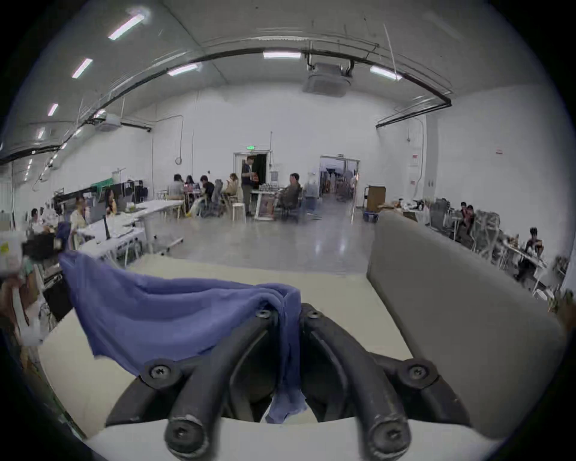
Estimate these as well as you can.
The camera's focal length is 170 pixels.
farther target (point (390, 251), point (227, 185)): Point (227, 185)
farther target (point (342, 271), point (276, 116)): Point (276, 116)
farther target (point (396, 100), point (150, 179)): Point (150, 179)
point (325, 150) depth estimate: 624 cm
